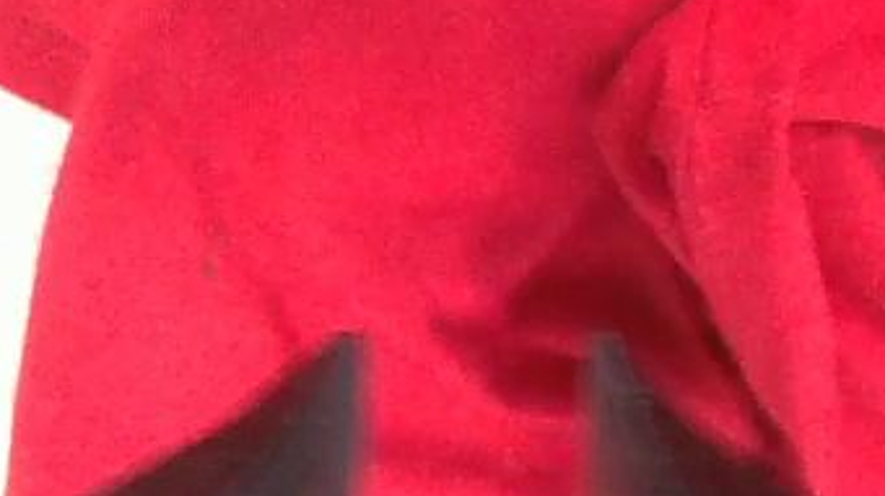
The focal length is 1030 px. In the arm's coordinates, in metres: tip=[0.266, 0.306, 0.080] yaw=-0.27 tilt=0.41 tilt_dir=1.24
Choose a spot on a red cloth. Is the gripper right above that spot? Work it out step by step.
Red cloth: pixel (785, 1)
Where the gripper would land: (478, 197)
Offset right in the picture ≈ 0.052 m
Offset up in the picture ≈ 0.039 m
Picture right, in the arm's axes = (cos(yaw), sin(yaw)) = (cos(-0.27), sin(-0.27)) = (0.964, -0.267)
Picture up, in the arm's axes = (-sin(yaw), cos(yaw)) = (0.267, 0.964)
Move = offset right × picture right + offset up × picture up = 0.052 × (0.964, -0.267) + 0.039 × (0.267, 0.964) = (0.061, 0.024) m
New position = tip + move = (0.266, 0.306) + (0.061, 0.024) = (0.327, 0.330) m
Distance to move = √(0.061² + 0.024²) = 0.066 m
Lined up (within 0.02 m)? 0.066 ≥ 0.02, so no
